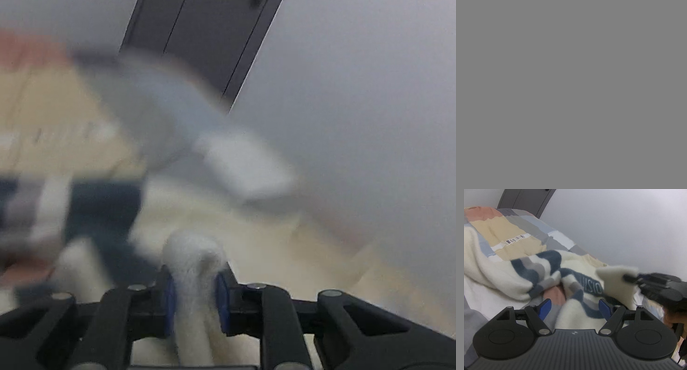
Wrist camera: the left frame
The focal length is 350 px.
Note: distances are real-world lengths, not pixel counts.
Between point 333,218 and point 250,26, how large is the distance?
1089 mm

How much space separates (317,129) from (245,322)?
1.248m

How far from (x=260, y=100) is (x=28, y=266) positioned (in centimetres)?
127.1

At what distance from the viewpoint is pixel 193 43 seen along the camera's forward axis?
1.705 m

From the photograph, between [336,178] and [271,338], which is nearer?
[271,338]

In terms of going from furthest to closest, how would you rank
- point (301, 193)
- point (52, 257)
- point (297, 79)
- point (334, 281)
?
point (297, 79), point (301, 193), point (334, 281), point (52, 257)

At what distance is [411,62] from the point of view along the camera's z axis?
991 millimetres

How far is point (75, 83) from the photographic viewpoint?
703 millimetres

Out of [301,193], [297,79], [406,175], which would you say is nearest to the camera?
[301,193]

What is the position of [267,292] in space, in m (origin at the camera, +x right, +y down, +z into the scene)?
(0.012, 0.032, 0.101)

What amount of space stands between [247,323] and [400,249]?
3.758 ft

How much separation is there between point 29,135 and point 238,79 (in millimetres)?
1153

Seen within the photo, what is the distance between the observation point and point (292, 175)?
0.770 metres

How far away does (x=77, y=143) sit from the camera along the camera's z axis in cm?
54.6

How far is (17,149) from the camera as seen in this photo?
46.5cm

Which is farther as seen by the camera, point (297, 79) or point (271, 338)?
point (297, 79)

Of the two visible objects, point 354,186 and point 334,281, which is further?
point 354,186

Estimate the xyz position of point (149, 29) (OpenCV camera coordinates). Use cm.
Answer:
(-46.1, -95.9, 196.2)

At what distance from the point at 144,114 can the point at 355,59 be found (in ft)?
2.660

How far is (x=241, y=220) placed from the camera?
1.674 ft

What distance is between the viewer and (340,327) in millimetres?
76

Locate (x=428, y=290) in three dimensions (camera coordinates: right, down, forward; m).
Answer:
(0.678, 0.337, 0.999)

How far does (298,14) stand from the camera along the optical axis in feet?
4.195
